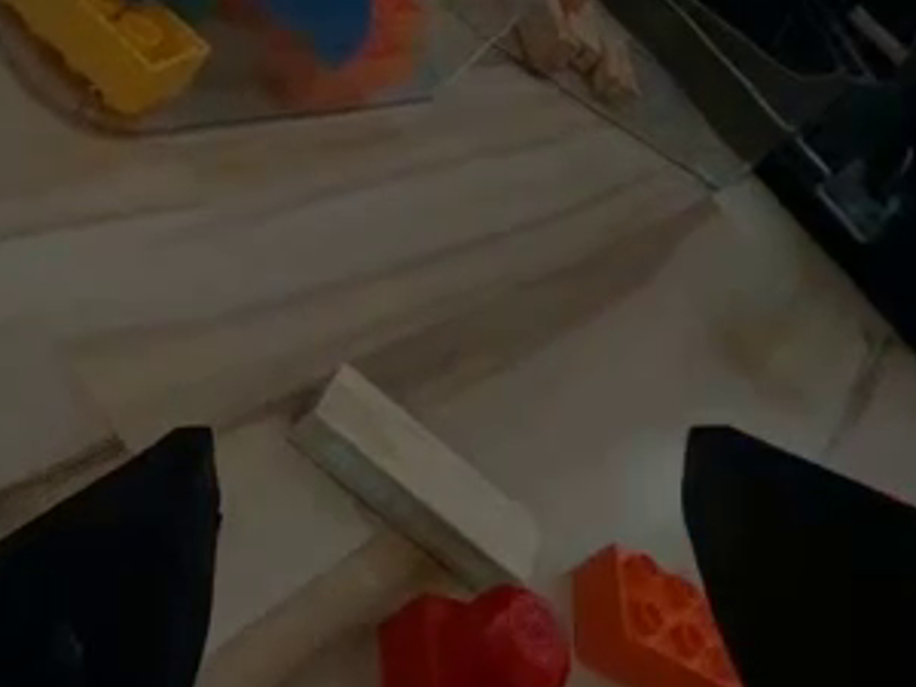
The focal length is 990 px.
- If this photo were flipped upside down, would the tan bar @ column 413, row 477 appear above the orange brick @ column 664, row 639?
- No
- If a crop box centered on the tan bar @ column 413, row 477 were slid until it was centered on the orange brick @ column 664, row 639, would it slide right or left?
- Right
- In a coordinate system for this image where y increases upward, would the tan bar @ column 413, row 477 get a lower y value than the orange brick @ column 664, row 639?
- No
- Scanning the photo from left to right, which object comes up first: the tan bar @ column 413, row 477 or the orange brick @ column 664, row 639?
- The tan bar
